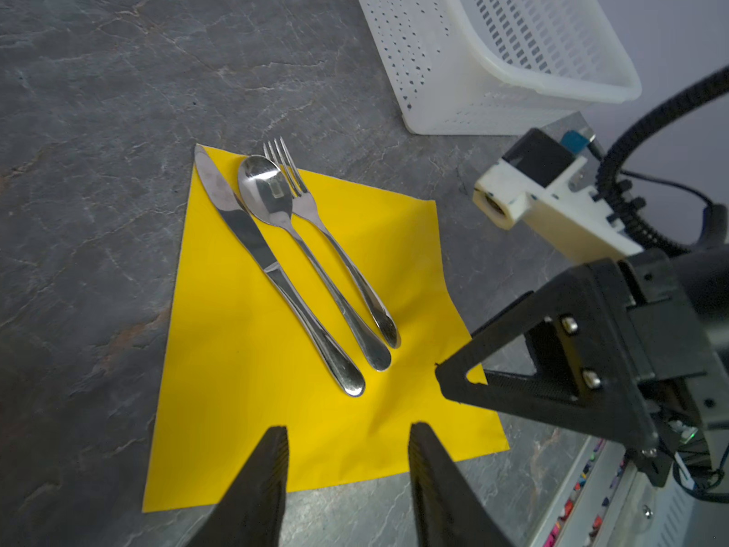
Left of the end effector or right of it, where's the paper napkin at (232, 369)?
a. right b. left
Answer: b
Is the separation between the utensils at (326, 286) and the tool tip below 8 centimeters?
a. Yes b. No
Answer: b
What depth does the camera see the paper napkin at (232, 369) at?
a. 17.8 centimeters b. 33.6 centimeters c. 63.1 centimeters d. 9.5 centimeters
Answer: a
